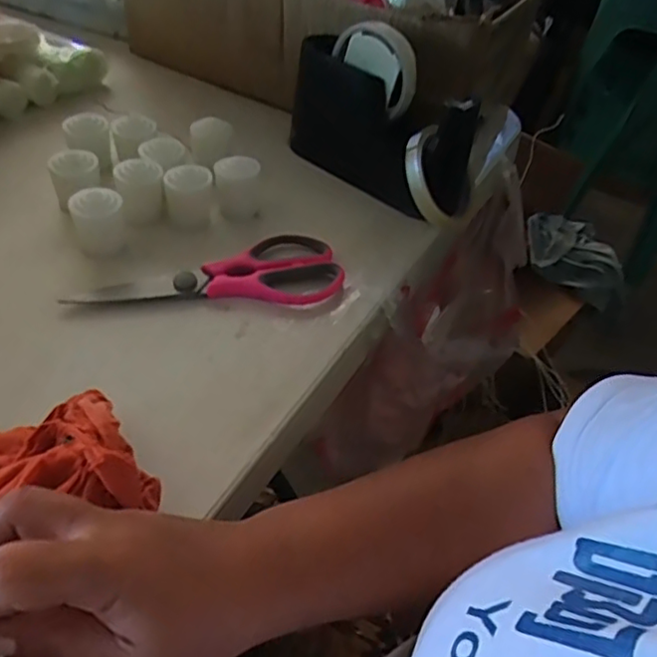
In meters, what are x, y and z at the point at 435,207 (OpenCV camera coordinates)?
(0.092, -0.104, 0.541)

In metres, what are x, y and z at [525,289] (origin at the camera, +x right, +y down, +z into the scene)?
(0.320, -0.064, 1.028)

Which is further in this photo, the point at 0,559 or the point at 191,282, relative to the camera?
the point at 191,282

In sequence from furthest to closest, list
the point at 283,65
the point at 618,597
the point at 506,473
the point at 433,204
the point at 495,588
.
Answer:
1. the point at 283,65
2. the point at 433,204
3. the point at 506,473
4. the point at 495,588
5. the point at 618,597

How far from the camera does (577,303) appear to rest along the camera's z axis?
102.2 centimetres

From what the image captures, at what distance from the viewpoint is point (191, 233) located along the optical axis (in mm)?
536

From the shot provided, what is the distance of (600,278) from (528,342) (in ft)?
0.54

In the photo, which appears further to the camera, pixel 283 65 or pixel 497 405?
pixel 497 405

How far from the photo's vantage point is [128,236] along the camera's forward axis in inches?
19.88

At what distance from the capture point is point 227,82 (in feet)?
2.43

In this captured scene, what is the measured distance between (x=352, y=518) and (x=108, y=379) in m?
0.19

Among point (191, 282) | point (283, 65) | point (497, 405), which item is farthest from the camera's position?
point (497, 405)

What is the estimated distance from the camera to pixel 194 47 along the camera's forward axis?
0.73 m

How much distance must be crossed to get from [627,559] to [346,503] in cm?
13.5

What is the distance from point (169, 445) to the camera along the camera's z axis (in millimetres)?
385

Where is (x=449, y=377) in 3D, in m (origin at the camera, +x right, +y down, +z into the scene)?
(0.124, 0.051, 0.648)

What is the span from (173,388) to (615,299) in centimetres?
87.5

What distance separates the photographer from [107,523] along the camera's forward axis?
25.1cm

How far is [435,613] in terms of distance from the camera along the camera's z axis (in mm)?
256

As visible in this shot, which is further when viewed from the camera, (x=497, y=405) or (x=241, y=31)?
(x=497, y=405)

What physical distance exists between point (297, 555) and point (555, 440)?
0.487 ft

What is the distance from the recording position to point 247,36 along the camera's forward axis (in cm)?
67.4

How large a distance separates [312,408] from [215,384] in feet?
0.22
